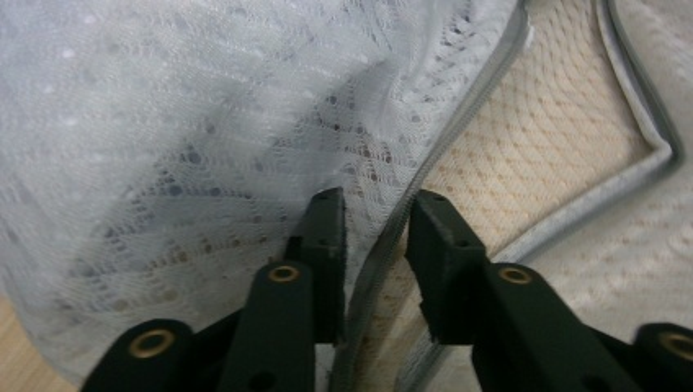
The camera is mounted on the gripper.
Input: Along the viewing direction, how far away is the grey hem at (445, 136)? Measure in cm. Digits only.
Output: 10.2
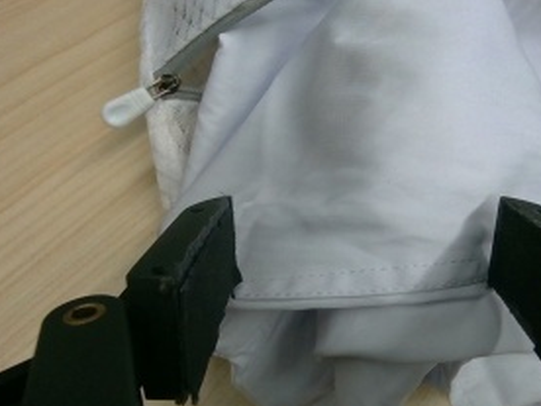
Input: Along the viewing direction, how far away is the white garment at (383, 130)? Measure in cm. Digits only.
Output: 9.6
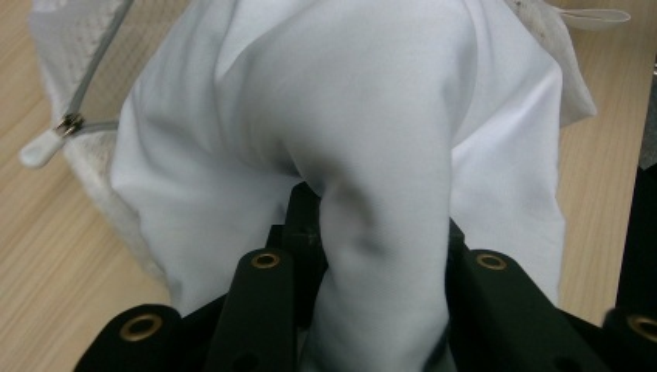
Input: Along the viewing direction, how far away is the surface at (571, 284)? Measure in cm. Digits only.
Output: 19.7
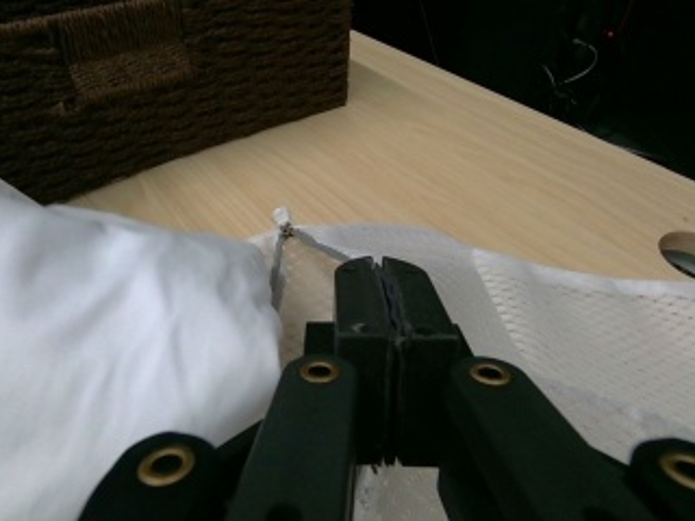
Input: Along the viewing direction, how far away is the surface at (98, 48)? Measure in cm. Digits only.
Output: 30.2
